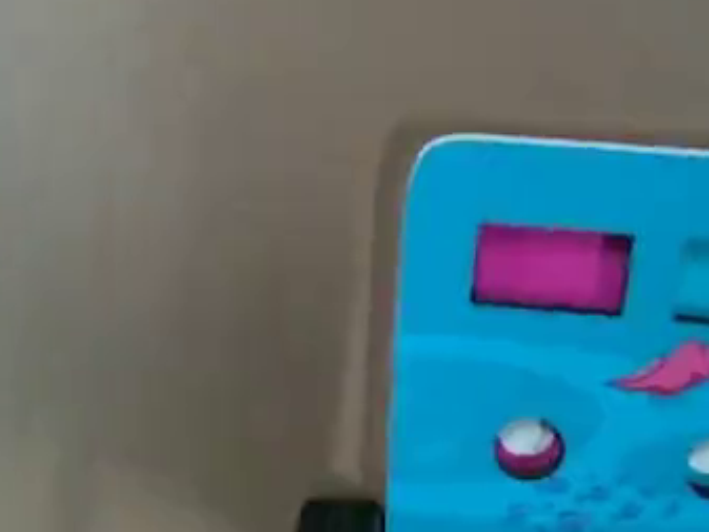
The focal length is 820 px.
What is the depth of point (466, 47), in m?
0.125
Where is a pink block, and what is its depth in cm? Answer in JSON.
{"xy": [533, 268], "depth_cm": 13.0}
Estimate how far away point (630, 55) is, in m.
0.123
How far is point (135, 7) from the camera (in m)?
0.130
